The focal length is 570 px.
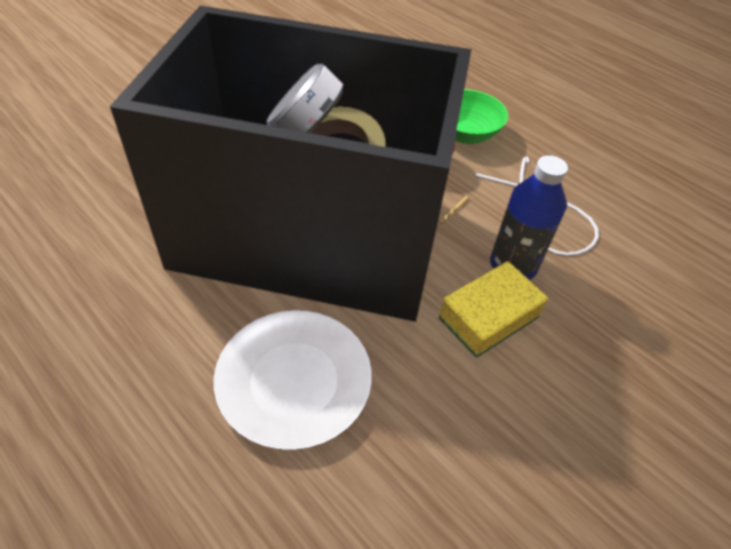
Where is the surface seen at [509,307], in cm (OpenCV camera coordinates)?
(15.5, 3.5, 60.9)

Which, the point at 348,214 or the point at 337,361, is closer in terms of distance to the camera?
the point at 348,214

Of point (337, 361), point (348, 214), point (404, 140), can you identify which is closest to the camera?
point (348, 214)

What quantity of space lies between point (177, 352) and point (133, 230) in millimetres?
195

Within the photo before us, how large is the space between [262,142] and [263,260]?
15.8 cm

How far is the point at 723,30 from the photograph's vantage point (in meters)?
1.137

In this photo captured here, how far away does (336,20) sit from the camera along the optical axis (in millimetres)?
1073

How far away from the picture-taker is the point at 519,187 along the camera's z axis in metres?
0.615

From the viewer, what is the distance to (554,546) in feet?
1.613

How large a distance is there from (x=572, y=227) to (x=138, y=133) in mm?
538

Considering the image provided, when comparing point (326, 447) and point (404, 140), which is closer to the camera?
point (326, 447)

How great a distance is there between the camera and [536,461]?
1.770 feet

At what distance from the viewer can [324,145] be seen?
47.6cm

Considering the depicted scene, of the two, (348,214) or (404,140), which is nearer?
(348,214)

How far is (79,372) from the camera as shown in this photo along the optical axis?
0.572m

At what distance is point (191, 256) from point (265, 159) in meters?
0.187

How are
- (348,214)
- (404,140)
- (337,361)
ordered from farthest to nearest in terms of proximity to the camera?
(404,140) > (337,361) > (348,214)

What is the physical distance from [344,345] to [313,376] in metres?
0.046

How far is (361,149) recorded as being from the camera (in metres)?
0.476

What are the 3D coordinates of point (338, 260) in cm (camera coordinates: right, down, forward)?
(-2.8, -1.5, 58.3)

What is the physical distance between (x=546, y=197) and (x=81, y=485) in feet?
1.715

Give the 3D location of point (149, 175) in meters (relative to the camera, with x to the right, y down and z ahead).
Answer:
(-0.210, -0.096, 0.549)

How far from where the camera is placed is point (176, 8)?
1066 mm
